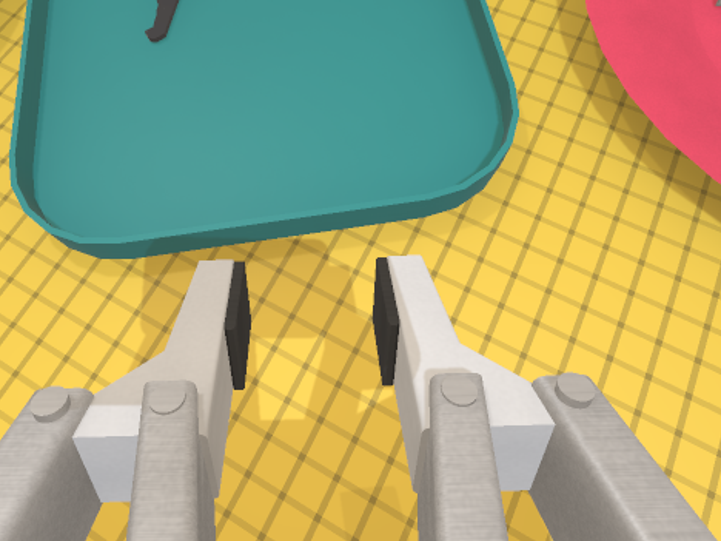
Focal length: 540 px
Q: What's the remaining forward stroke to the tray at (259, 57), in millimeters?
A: Ignoring sideways offset, the tray at (259, 57) is ahead of the fingertips along the approach axis by 129 millimeters.
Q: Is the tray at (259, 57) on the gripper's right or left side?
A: Horizontally, the tray at (259, 57) is offset from the gripper to the left.
